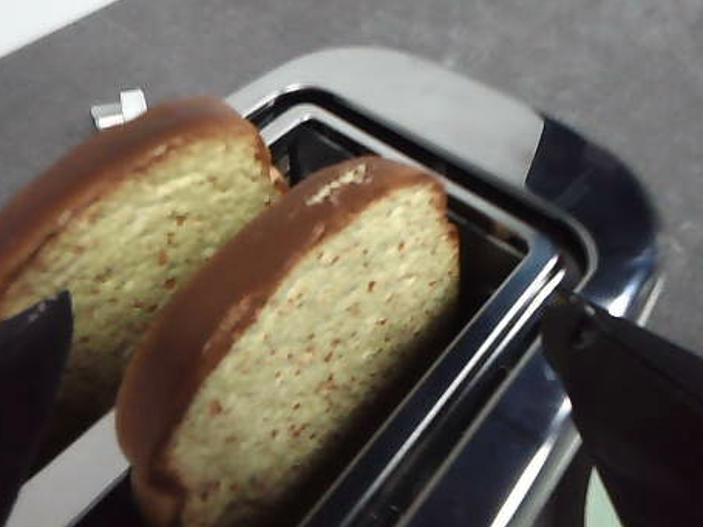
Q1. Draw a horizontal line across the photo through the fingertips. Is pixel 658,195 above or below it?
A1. above

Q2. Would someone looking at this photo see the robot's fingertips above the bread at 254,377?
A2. yes

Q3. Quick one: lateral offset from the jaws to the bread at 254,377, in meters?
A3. left by 0.013m

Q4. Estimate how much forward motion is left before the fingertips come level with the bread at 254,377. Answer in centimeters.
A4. around 1.6cm

